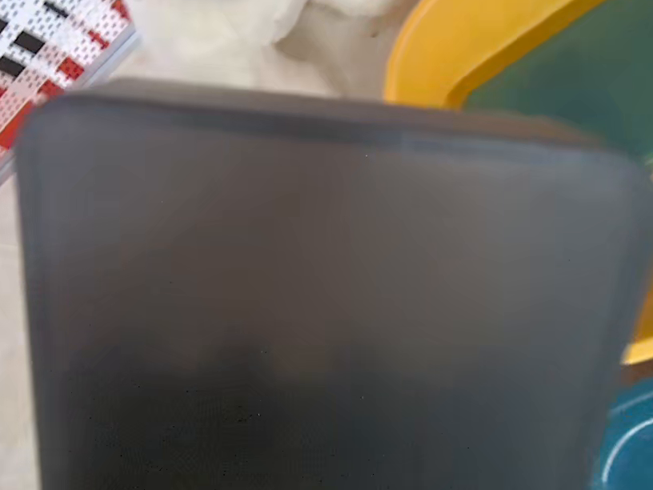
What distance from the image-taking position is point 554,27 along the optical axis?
0.26 m

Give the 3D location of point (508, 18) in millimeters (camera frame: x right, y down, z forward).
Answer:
(82, -97, 258)

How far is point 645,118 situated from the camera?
0.761ft

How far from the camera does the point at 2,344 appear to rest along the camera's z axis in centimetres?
46.0

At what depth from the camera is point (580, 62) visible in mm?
246

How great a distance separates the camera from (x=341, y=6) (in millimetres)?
318

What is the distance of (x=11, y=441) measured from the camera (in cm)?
43.8

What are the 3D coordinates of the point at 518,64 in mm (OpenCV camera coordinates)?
(86, -77, 258)

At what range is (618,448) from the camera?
23.9cm

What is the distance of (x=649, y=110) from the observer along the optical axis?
0.23 metres

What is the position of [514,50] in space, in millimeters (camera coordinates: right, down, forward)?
(88, -86, 268)

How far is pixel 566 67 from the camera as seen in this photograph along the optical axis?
248mm
